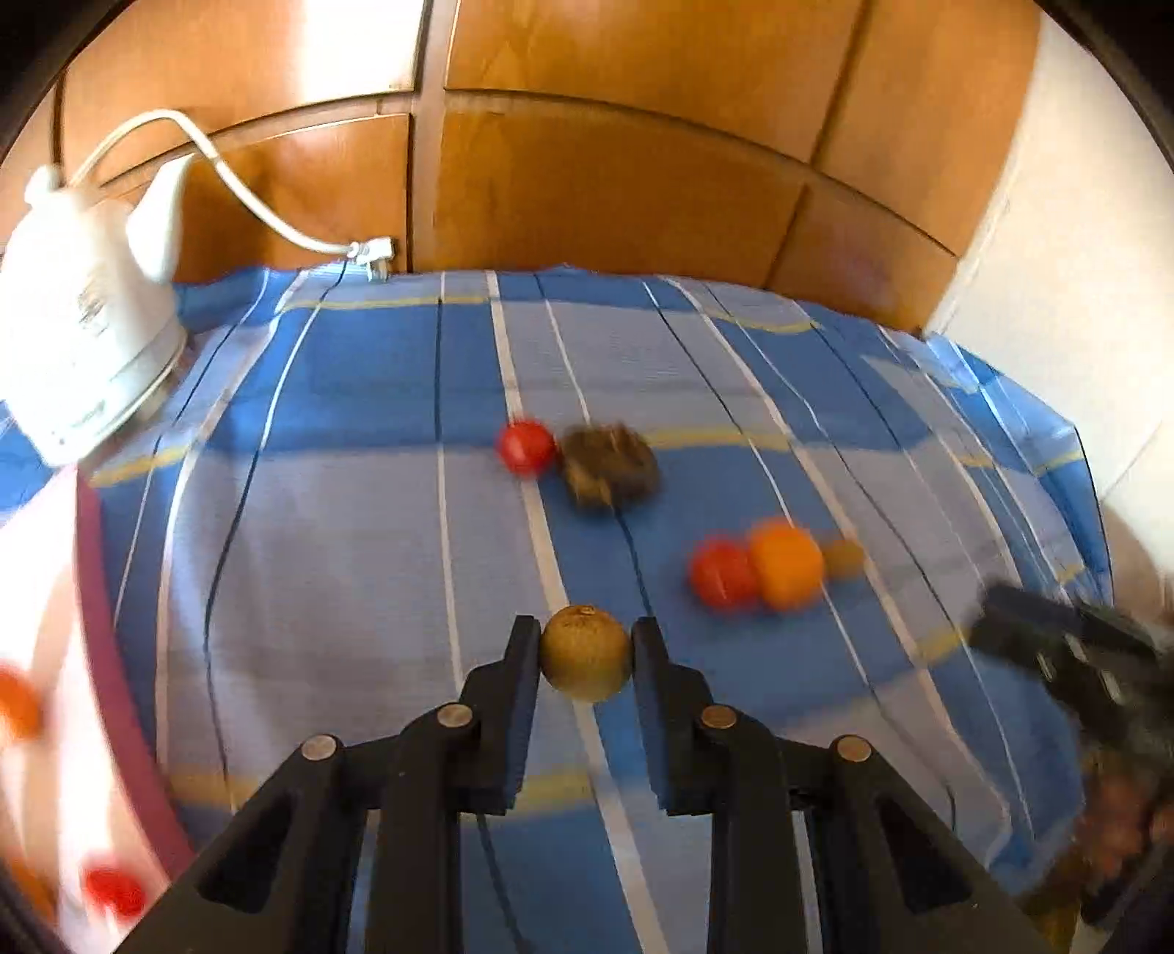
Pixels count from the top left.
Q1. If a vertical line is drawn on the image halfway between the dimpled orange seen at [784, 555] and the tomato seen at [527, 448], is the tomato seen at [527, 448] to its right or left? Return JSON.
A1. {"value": "left"}

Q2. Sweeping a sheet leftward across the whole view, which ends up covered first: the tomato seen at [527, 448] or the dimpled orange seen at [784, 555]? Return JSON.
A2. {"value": "the dimpled orange"}

